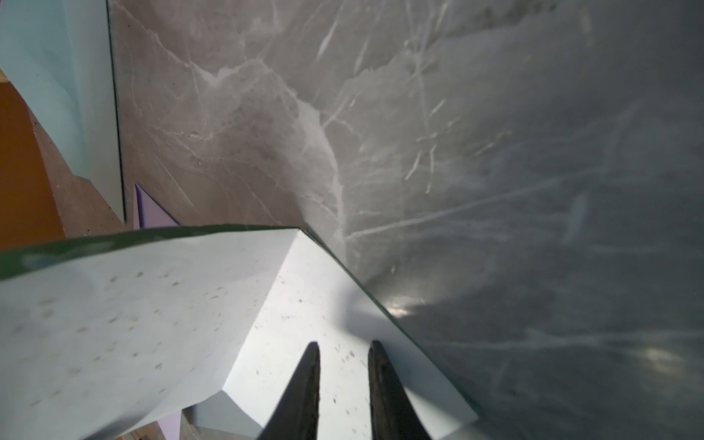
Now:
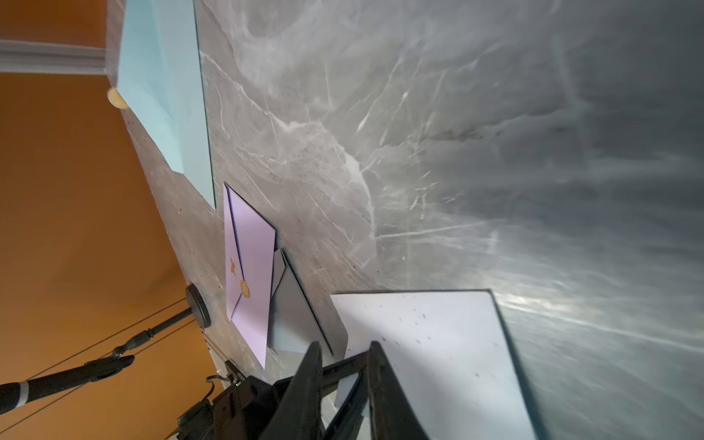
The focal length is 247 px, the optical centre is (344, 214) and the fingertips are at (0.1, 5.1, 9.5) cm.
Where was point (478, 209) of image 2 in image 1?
[542, 157]
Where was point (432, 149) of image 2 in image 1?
[450, 56]
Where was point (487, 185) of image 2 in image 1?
[564, 104]
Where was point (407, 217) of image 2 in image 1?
[401, 194]
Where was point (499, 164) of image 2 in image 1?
[591, 55]
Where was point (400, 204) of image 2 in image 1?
[388, 172]
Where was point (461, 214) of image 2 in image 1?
[507, 172]
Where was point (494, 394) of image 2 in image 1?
out of view
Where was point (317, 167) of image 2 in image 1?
[255, 133]
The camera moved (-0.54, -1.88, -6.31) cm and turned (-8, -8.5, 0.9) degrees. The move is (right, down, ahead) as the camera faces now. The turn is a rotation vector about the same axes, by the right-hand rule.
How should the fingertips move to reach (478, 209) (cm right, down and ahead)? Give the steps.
Match in image 1: (542, 157)
Lens distortion: small
With the camera's turn undone = (542, 157) rotated by (8, 8.5, -0.9) degrees = (622, 103)
Parallax in x = 622 − 478 = 144 px
Pixels from centre = 622 − 344 = 278 px
Depth = (focal length × move right − pixels from centre × move ahead) ÷ parallax = (247 × (-0.54) − 278 × (-6.31)) ÷ 144 = (-133.38 − (-1754.18)) ÷ 144 = 1620.8 ÷ 144 = 11.3 cm
Right of the camera = (x − centre x) × depth ÷ focal length = (478 − 344) × 11.3 ÷ 247 = 6.1 cm
Down from the camera = (y − centre y) × depth ÷ focal length = (209 − 214) × 11.3 ÷ 247 = -0.2 cm
From the fingertips = (right, down, depth) − fingertips = (6.1, -0.2, 11.3) − (0.1, 5.1, 9.5) = (6.0, -5.3, 1.8) cm
Would the fingertips close on that exact spot? no
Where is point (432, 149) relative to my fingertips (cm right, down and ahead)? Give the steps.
Match in image 1: (450, 56)
Lens distortion: small
With the camera's turn undone = (450, 56) rotated by (8, 8.5, -0.9) degrees = (509, -17)
Parallax in y = -17 − 149 = -166 px
Pixels from centre = -17 − 214 = -231 px
Depth = (focal length × move down − pixels from centre × move ahead) ÷ parallax = (247 × (-1.88) − (-231) × (-6.31)) ÷ (-166) = (-464.36 − 1457.61) ÷ (-166) = -1921.97 ÷ (-166) = 11.6 cm
Right of the camera ≈ 4.1 cm
Down from the camera ≈ -2.9 cm
From the fingertips = (right, down, depth) − fingertips = (4.1, -2.9, 11.6) − (0.1, 5.1, 9.5) = (4.0, -8.0, 2.1) cm
Would the fingertips close on that exact spot? no
